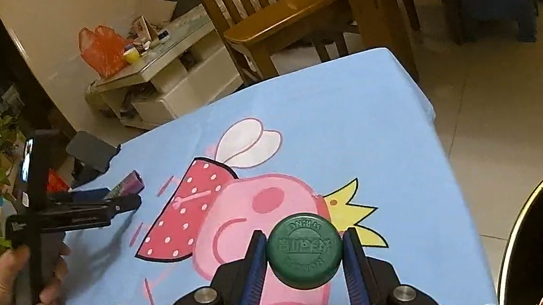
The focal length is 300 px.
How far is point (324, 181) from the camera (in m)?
0.230
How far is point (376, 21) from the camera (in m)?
0.741
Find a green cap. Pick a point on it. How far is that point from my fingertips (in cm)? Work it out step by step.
Where the fingertips would meet: pixel (305, 244), depth: about 12.9 cm
Green cap: pixel (305, 245), depth: about 10.5 cm
Ahead = object depth - fingertip depth = 10.5 - 12.9 = -2.4 cm
Right of the fingertips: about 0.0 cm
Down from the fingertips: about -0.7 cm
Straight-line distance = sqrt(ahead^2 + right^2 + down^2) = sqrt((-2.4)^2 + 0.0^2 + (-0.7)^2) = 2.5 cm
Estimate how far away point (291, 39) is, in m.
0.790
